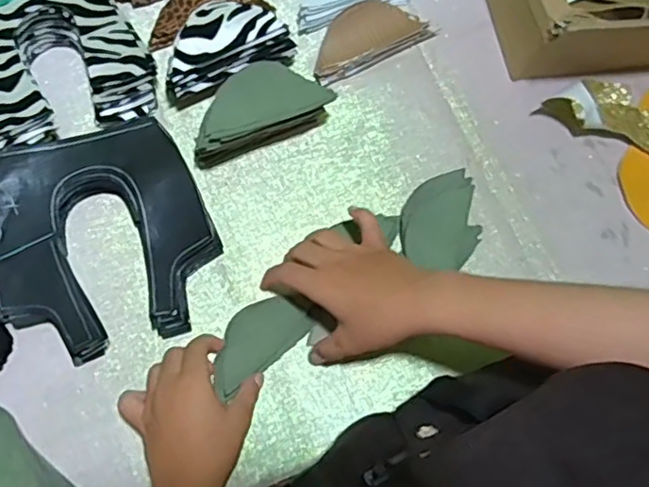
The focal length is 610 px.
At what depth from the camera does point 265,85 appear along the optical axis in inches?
20.33

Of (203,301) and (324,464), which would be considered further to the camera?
(203,301)

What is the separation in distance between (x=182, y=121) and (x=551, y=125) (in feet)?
1.170

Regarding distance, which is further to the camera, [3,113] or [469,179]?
[469,179]

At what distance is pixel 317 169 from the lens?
0.575m

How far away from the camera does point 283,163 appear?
57.0 centimetres

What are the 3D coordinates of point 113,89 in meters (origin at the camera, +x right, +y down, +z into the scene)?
(-0.191, -0.139, 0.519)

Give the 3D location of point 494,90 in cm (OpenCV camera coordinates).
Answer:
(16.5, -15.4, 61.2)

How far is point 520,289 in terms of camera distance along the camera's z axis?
1.393 ft

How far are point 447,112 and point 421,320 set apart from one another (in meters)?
0.248

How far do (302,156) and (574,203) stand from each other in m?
0.258

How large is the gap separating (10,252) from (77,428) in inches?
6.29

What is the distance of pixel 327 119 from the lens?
57.9cm

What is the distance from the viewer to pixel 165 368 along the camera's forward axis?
479 millimetres

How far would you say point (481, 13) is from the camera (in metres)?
0.626

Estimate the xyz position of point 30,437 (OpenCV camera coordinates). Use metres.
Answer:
(-0.246, 0.160, 0.495)

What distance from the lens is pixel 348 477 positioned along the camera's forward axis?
1.339ft

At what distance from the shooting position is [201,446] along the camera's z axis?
439 millimetres

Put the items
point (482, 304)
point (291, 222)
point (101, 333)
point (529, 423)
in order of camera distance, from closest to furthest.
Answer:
1. point (529, 423)
2. point (482, 304)
3. point (101, 333)
4. point (291, 222)

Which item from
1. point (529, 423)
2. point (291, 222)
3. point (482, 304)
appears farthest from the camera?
point (291, 222)

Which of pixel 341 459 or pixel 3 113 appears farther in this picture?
pixel 3 113

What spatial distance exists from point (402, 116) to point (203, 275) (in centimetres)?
24.3

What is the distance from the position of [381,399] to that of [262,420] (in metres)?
0.102
